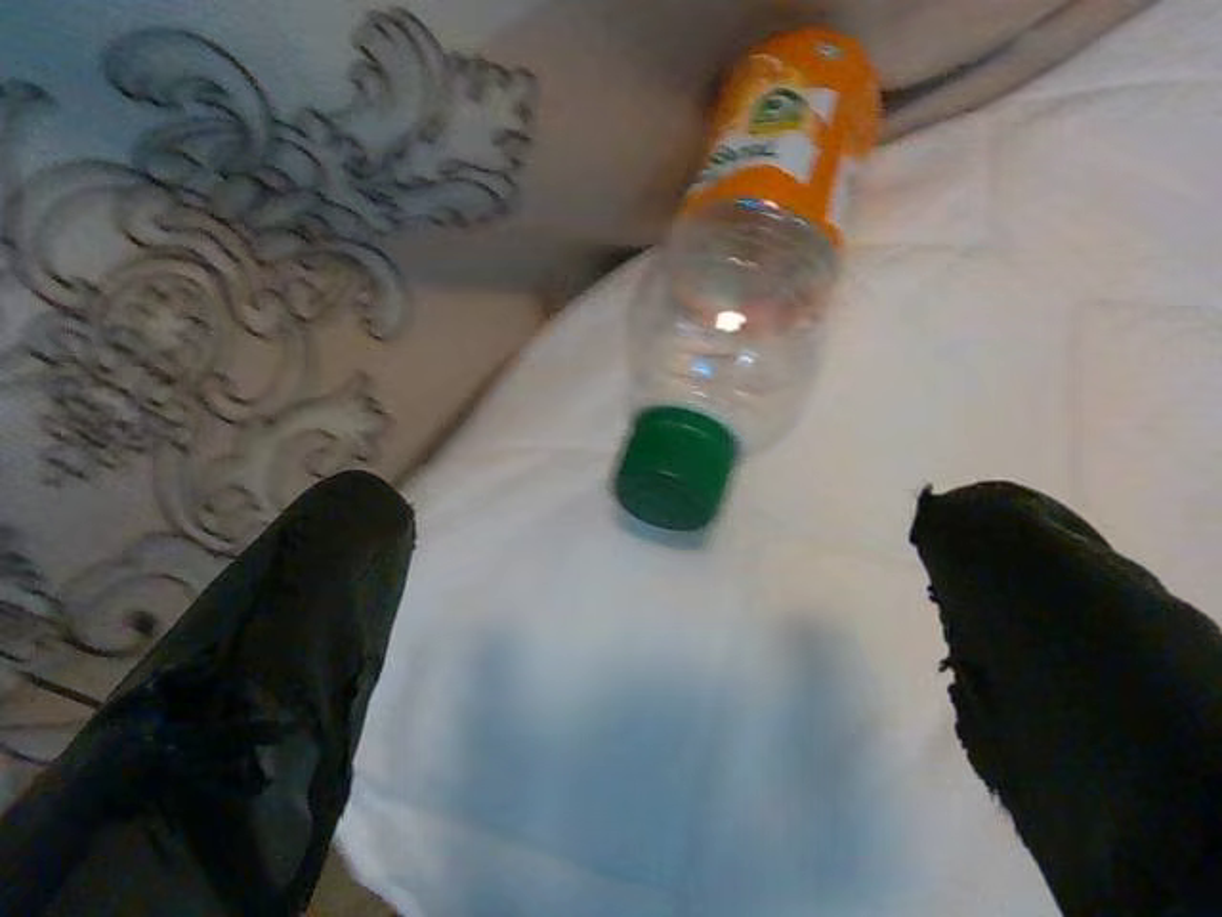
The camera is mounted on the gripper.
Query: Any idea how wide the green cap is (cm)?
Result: 2.6
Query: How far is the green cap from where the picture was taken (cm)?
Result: 18.1
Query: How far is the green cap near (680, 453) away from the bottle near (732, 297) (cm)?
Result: 4.8
